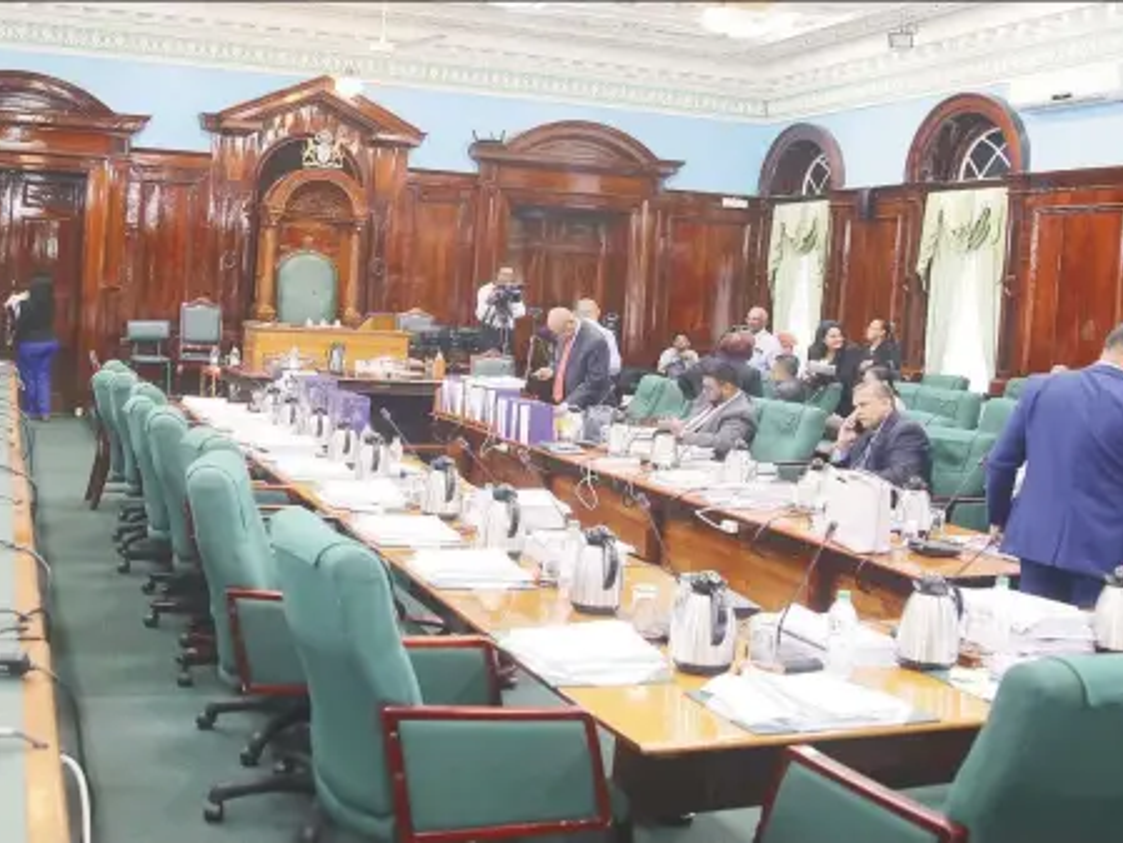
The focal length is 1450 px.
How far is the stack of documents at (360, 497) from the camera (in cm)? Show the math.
Opposite edges: (316, 495), (405, 495)
Actual size ≈ 29.0 cm
Size in pixels = 405 − 316 = 89 px
Depth = focal length × actual size ÷ size in pixels = 1450 × 29.0 ÷ 89 = 472.5 cm
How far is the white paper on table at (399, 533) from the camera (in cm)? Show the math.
Opposite edges: (351, 529), (459, 533)
Actual size ≈ 30.4 cm
Size in pixels = √((459 − 351)² + (533 − 529)²) = 108 px
Depth = focal length × actual size ÷ size in pixels = 1450 × 30.4 ÷ 108 = 408.1 cm
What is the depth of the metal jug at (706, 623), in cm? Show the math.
Opposite edges: (702, 571), (702, 674)
Actual size ≈ 19.6 cm
Size in pixels = 674 − 571 = 103 px
Depth = focal length × actual size ÷ size in pixels = 1450 × 19.6 ÷ 103 = 275.9 cm
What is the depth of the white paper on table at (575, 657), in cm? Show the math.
Opposite edges: (517, 661), (664, 652)
Actual size ≈ 28.3 cm
Size in pixels = √((664 − 517)² + (661 − 652)²) = 147 px
Depth = focal length × actual size ÷ size in pixels = 1450 × 28.3 ÷ 147 = 279.1 cm
